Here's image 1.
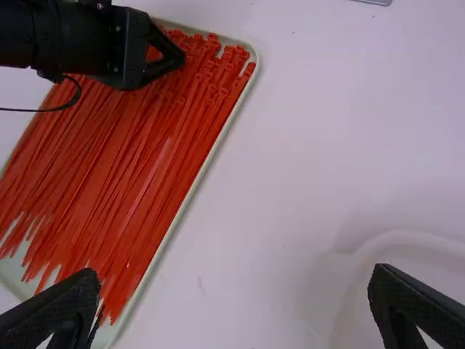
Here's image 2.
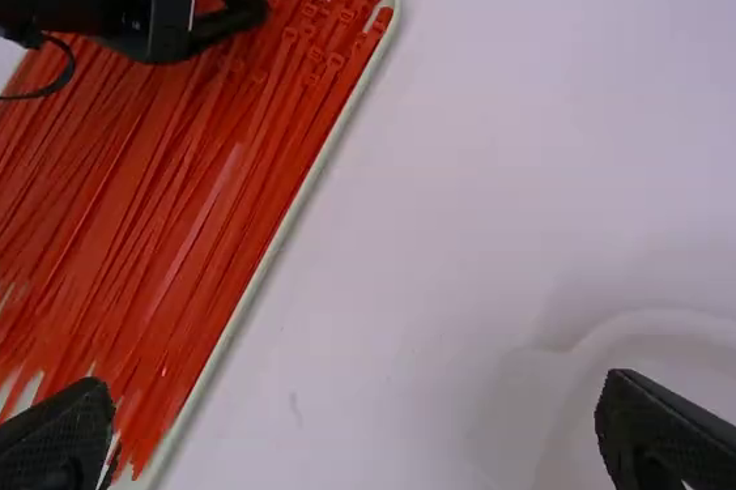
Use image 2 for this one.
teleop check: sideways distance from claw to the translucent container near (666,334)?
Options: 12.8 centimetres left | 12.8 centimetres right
12.8 centimetres right
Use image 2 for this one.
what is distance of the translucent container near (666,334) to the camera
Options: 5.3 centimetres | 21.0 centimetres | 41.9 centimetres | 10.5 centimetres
21.0 centimetres
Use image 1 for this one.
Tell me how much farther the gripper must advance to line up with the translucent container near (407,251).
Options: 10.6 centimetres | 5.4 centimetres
10.6 centimetres
